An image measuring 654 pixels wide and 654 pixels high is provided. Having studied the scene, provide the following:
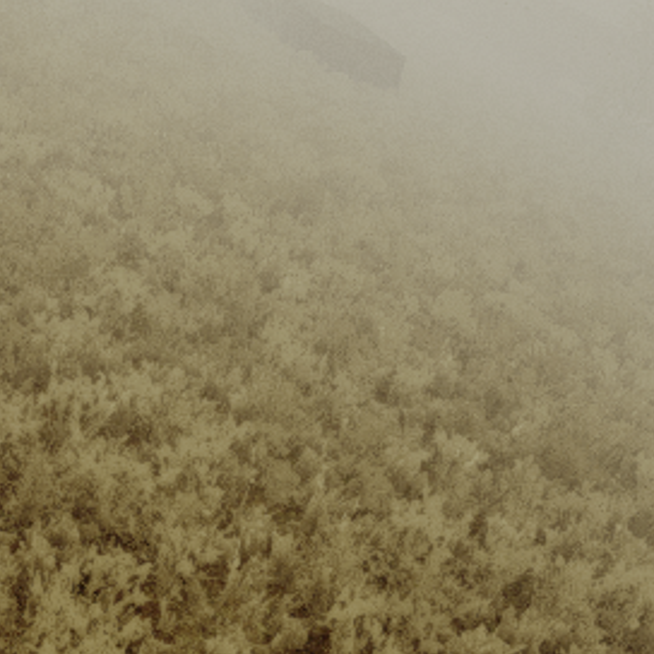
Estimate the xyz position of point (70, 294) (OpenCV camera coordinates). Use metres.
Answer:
(-2.20, -0.30, 6.85)

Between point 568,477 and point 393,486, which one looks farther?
point 568,477

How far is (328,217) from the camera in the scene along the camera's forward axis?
1122cm

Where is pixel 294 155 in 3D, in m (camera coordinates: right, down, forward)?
(-0.54, -3.06, 13.50)

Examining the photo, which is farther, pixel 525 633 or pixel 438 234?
pixel 438 234

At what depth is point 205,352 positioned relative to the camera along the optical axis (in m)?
7.53

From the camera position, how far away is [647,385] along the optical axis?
1034cm

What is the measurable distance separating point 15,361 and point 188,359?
1.42 meters

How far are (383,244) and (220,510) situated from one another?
6119mm

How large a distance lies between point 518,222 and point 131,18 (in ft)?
29.7

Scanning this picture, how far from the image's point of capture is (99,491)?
16.4 feet

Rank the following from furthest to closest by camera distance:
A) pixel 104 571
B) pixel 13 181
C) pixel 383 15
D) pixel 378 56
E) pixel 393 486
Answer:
pixel 383 15, pixel 378 56, pixel 13 181, pixel 393 486, pixel 104 571

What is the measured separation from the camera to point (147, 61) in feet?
48.1

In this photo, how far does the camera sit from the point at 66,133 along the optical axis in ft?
31.6

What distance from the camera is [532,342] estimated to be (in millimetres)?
9444

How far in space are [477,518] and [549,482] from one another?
2.64 feet

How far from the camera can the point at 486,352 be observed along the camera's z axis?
9.39 metres

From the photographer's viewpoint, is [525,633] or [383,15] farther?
[383,15]

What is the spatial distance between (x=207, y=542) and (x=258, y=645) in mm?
708

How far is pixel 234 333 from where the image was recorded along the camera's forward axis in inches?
315

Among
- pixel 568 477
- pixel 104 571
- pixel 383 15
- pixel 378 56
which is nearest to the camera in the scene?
pixel 104 571

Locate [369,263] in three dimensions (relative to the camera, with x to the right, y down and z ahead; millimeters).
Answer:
(611, -906, 10613)

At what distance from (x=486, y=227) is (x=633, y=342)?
344 centimetres
